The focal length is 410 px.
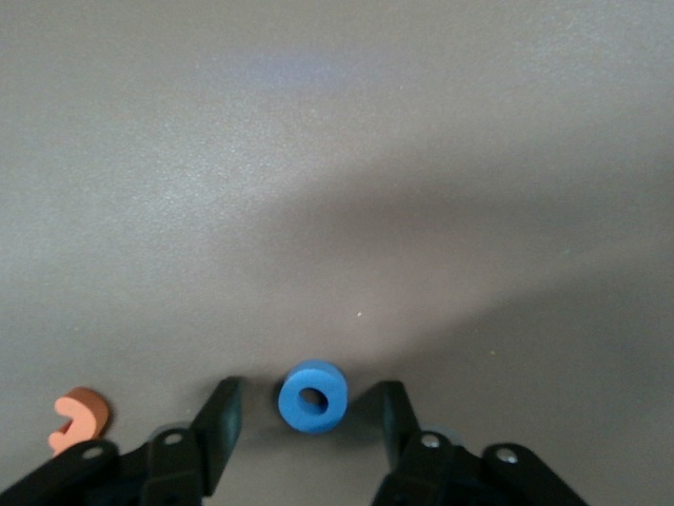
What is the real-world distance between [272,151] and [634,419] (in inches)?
6.47

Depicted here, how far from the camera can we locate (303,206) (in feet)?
0.473

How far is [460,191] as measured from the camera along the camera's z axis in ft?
0.463

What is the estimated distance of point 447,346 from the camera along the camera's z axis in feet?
0.488

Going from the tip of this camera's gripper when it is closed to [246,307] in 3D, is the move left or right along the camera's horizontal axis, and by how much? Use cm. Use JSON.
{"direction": "left", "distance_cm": 2.3}

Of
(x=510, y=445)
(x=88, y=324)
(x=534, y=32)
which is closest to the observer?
(x=510, y=445)

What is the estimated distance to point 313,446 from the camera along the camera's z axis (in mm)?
157

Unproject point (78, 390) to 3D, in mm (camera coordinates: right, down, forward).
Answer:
(-100, 52, 155)

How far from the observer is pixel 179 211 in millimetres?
147

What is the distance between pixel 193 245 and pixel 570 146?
13.6 cm

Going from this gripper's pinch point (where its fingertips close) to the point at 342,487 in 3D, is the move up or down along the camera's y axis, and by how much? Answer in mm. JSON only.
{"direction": "down", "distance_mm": 32}

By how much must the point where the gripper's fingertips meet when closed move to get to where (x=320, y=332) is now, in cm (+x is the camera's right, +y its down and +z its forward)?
(0.4, -3.1, -1.3)

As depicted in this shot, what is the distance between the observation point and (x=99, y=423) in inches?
6.02

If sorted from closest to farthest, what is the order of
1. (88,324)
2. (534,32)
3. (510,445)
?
(510,445) → (534,32) → (88,324)

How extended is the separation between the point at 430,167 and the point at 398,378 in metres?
0.078

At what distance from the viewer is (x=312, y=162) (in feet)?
0.466

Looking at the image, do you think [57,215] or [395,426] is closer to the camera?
[395,426]

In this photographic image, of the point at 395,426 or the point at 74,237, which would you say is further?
the point at 74,237

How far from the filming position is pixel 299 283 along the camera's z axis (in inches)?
5.83

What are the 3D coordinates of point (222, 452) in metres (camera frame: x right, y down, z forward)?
(-0.040, 0.068, 0.139)

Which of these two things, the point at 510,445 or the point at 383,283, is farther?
the point at 383,283

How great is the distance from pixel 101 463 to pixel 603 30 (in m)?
0.196

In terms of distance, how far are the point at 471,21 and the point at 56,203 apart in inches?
6.27

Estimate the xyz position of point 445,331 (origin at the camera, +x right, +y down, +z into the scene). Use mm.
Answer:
(39, 28, 148)

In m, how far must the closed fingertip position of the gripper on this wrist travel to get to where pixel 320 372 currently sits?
0.026

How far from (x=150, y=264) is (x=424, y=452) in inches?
4.45

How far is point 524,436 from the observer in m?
0.152
